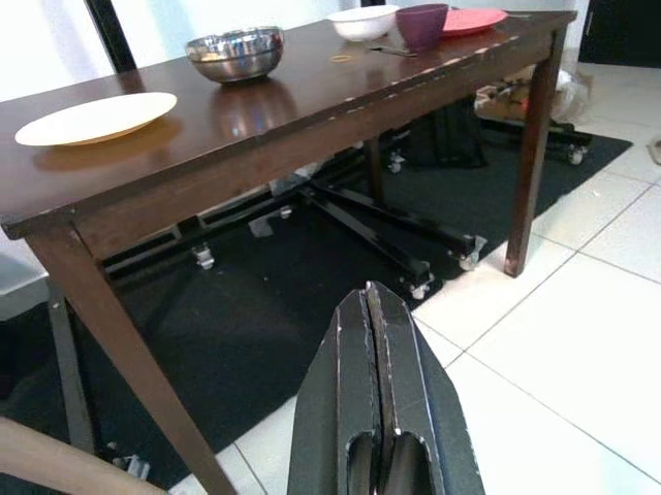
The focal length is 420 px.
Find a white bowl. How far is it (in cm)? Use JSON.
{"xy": [364, 23], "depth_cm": 84.5}
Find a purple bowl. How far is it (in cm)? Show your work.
Pixel: (420, 23)
Edge pixels: (400, 32), (443, 24)
Size in the image = √((443 − 400)² + (32 − 24)²) = 44 px
Actual size ≈ 7.3 cm
Distance = focal length × actual size ÷ size in the image = 420 × 7.3 ÷ 44 = 69.7 cm
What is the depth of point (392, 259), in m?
1.176
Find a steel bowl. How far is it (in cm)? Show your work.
Pixel: (244, 54)
Edge pixels: (192, 63), (282, 48)
Size in the image = √((282 − 192)² + (63 − 48)²) = 91 px
Actual size ≈ 14.8 cm
Distance = focal length × actual size ÷ size in the image = 420 × 14.8 ÷ 91 = 68.3 cm
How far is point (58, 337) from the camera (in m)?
1.025
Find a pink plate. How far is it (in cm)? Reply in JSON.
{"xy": [465, 21], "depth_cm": 82.4}
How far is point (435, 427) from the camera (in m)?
0.067
